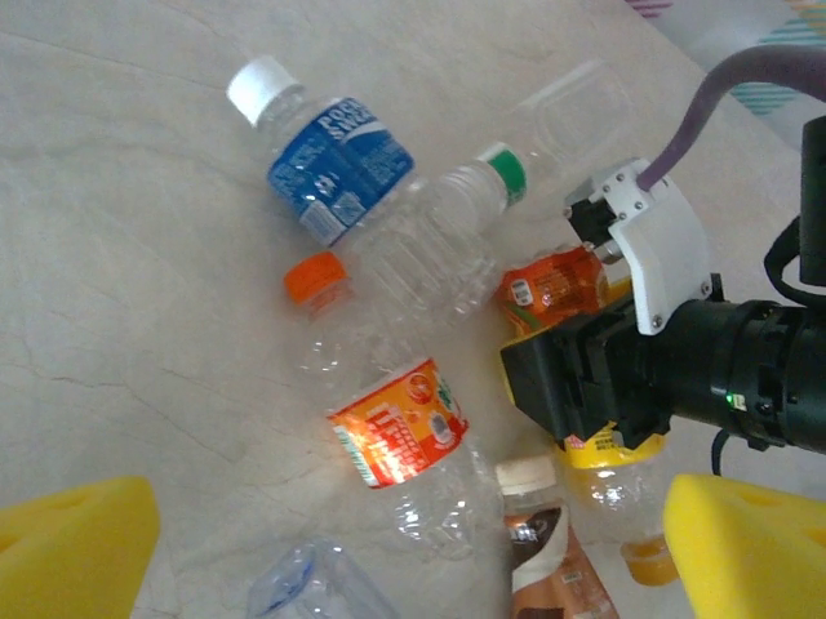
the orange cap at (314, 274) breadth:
1.7 cm
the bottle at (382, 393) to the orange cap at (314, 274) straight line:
6.7 cm
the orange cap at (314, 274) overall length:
3.0 cm
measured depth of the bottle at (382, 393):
22.8 cm
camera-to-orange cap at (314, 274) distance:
24.5 cm
